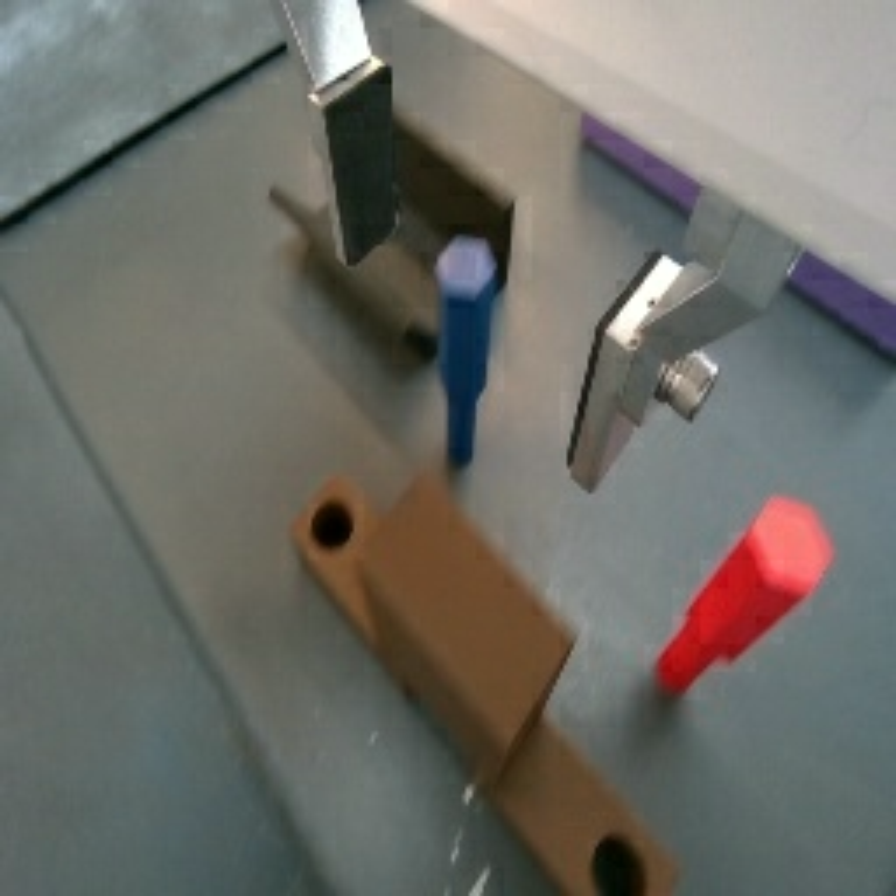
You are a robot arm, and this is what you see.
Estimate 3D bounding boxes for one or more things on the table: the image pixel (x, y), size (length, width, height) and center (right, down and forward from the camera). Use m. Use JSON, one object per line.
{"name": "brown block with holes", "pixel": [456, 621], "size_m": [0.059, 0.032, 0.100], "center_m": [0.004, 0.060, 0.197]}
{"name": "red hexagonal peg", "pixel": [785, 554], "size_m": [0.023, 0.020, 0.100], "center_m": [0.102, 0.048, 0.205]}

